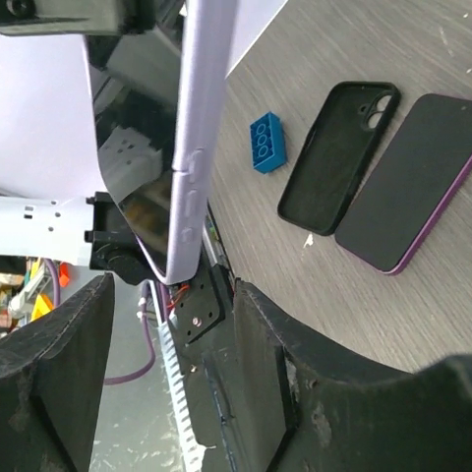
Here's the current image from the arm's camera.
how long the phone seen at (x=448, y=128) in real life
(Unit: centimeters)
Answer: ~14.6 centimetres.
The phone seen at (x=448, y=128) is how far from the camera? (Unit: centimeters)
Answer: ~32.9 centimetres.
